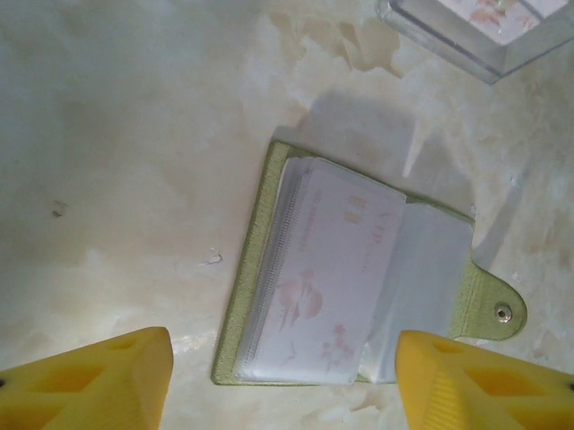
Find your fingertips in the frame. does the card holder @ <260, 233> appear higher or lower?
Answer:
Higher.
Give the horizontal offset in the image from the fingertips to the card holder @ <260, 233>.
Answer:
Left by 1.0 centimetres.
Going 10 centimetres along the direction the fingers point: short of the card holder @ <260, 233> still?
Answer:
No.
